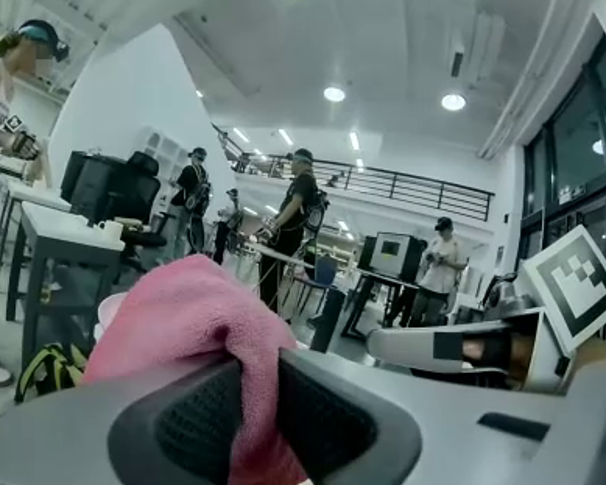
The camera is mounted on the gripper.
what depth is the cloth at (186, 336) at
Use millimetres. 86 millimetres, roughly.
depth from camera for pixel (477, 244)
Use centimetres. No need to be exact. Depth: 583 centimetres.
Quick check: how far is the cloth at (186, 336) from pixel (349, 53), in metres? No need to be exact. They're about 6.74 metres apart.
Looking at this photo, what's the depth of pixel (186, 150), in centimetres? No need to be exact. Pixel (186, 150) sits about 382 centimetres away.
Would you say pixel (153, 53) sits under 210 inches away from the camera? yes
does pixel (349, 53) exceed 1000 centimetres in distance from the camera no
